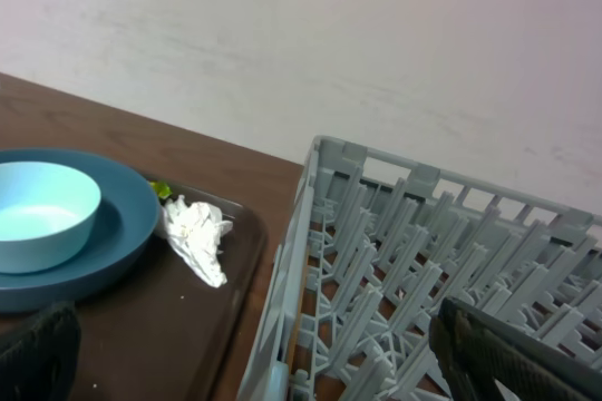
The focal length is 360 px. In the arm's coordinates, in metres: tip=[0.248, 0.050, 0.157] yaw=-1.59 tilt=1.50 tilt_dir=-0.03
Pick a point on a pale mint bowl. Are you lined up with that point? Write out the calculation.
Pale mint bowl: at (16, 209)
Where the gripper would land if lowered straight down: below the image
Error right in the image ≈ -0.201 m
Error up in the image ≈ 0.225 m
Image right, in the arm's axes = (cos(yaw), sin(yaw)) = (cos(-1.59), sin(-1.59)) = (-0.019, -1.000)
Image up, in the arm's axes = (-sin(yaw), cos(yaw)) = (1.000, -0.019)
Move = error right · image right + error up · image up = -0.201 · (-0.019, -1.000) + 0.225 · (1.000, -0.019) = (0.229, 0.197) m
New position = tip + move = (0.248, 0.050) + (0.229, 0.197) = (0.477, 0.247) m
Distance to move = √(0.229² + 0.197²) = 0.302 m
Lined up (within 0.02 m)? 0.302 ≥ 0.02, so no
